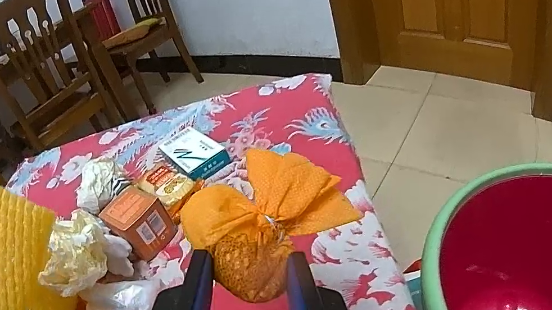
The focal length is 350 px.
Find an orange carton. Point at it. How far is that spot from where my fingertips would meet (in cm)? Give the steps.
Where the fingertips would meet: pixel (252, 268), depth ~ 12.9 cm
Orange carton: pixel (135, 215), depth ~ 28.3 cm
Ahead = object depth - fingertip depth = 28.3 - 12.9 = 15.4 cm
Right of the fingertips ~ -9.8 cm
Down from the fingertips ~ 0.0 cm
Straight-line distance = sqrt(ahead**2 + right**2 + down**2) = sqrt(15.4**2 + (-9.8)**2 + 0.0**2) = 18.3 cm
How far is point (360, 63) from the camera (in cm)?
144.8
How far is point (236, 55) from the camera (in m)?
1.88
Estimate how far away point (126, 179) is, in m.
0.36
